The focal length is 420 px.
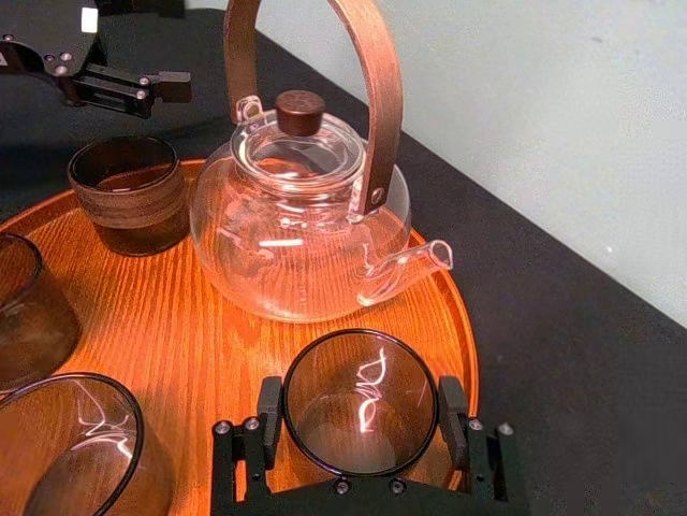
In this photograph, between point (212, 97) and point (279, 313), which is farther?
point (212, 97)

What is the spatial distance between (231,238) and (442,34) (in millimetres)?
290

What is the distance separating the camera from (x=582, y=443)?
0.238 metres

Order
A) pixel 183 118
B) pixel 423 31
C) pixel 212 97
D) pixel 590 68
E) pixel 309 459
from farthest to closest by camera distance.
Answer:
1. pixel 212 97
2. pixel 183 118
3. pixel 423 31
4. pixel 590 68
5. pixel 309 459

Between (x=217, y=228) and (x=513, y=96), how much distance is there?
269 millimetres

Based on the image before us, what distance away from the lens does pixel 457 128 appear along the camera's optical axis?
1.357ft

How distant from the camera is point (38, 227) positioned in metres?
0.315

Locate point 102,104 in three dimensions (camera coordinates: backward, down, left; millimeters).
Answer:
(-257, -98, 149)

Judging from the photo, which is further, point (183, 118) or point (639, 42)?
point (183, 118)

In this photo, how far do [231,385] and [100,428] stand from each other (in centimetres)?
6.7

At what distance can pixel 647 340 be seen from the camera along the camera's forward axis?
29.3 centimetres

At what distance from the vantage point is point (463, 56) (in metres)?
0.378

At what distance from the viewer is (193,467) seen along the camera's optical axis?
0.686 feet

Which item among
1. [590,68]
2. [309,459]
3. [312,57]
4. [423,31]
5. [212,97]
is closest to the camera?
[309,459]

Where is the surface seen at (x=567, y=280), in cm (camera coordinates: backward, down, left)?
(-32.9, 1.2, -17.3)

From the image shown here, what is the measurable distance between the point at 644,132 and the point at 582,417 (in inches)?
7.64

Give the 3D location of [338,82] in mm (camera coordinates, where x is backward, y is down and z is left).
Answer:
(-542, -234, 9)

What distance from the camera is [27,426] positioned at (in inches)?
6.98

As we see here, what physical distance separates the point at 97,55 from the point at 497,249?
12.38 inches

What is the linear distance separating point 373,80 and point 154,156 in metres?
0.206

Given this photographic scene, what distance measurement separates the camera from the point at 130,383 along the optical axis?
23.7 centimetres

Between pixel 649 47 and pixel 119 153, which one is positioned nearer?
pixel 649 47

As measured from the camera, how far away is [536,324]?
296 mm
